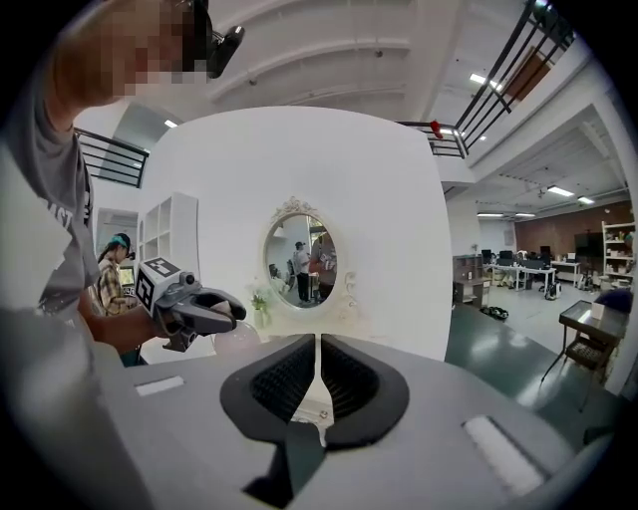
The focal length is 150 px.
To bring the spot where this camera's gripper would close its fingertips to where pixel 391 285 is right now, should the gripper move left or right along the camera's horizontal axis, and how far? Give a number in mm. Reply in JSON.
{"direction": "right", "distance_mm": 432}

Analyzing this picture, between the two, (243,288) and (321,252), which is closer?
(321,252)

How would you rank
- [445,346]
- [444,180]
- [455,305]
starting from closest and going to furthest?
[445,346] → [444,180] → [455,305]

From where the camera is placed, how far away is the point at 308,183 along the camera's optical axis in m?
0.924

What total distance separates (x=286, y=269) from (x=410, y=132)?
4.234 feet

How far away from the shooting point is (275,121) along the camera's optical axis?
3.218 feet

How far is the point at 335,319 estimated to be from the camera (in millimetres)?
874

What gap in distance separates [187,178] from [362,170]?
5.848ft

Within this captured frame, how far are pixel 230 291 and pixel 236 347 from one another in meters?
1.068

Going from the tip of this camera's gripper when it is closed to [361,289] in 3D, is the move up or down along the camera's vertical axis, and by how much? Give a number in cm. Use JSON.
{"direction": "down", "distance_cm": 14.0}

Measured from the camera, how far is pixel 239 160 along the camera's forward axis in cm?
105.8

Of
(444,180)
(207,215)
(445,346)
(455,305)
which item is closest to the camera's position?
(445,346)

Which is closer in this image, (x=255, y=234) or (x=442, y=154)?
(x=255, y=234)

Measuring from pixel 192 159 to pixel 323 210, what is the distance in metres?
1.693

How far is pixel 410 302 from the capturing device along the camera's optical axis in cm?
80.9

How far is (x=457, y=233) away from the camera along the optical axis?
3.180 meters

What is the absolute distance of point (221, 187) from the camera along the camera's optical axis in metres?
1.102

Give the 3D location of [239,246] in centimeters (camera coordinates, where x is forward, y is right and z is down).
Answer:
(105.4, -59.8, -8.0)

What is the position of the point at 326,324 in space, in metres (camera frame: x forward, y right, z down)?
(0.891, 0.044, 0.418)

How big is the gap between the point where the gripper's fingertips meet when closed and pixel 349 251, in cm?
80.1

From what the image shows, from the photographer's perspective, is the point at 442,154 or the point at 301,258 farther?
the point at 442,154

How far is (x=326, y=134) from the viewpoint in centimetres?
89.2

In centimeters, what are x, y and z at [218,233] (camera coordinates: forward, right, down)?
(110.8, -83.3, -19.6)

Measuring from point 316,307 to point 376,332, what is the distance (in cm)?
41.0

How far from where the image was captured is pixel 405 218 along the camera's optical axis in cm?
80.5

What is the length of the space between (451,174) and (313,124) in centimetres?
272.7

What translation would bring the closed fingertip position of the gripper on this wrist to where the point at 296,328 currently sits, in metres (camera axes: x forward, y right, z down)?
(0.825, -0.143, 0.415)
